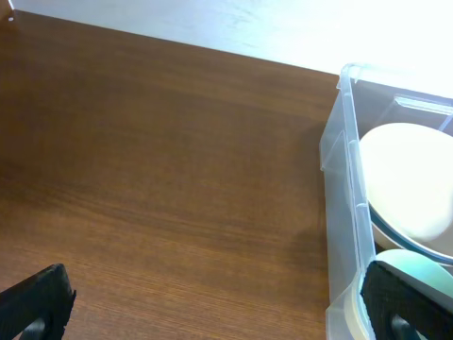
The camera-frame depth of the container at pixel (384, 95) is 43.9cm.
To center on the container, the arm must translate right.
